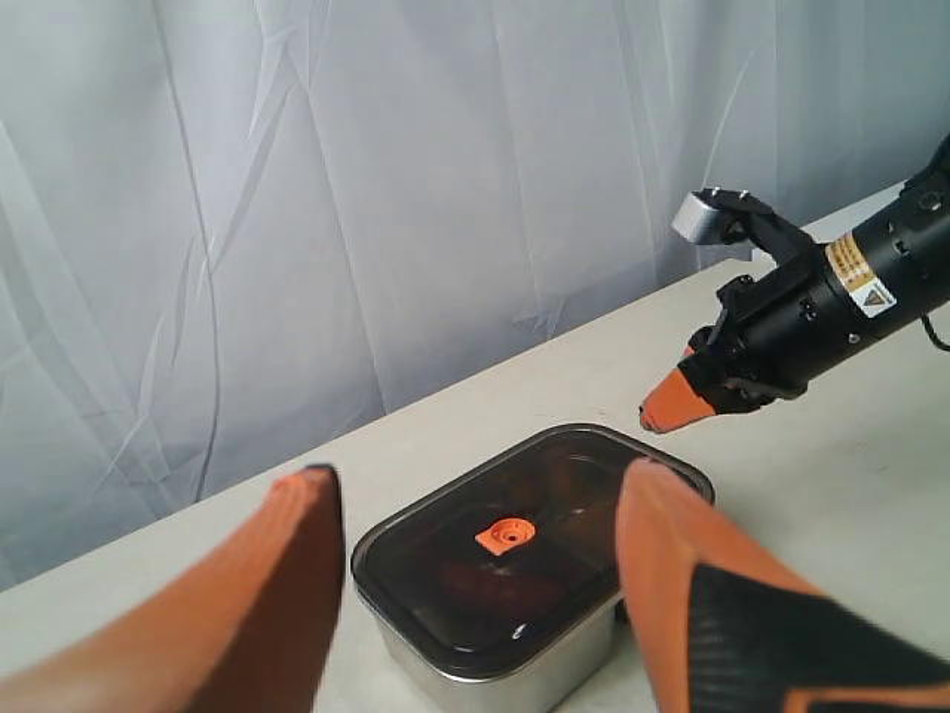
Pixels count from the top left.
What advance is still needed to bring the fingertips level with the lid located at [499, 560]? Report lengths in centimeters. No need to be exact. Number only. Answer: 28
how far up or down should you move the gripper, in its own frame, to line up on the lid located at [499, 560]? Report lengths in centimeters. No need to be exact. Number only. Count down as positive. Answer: 23
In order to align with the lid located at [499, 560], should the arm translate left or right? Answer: right
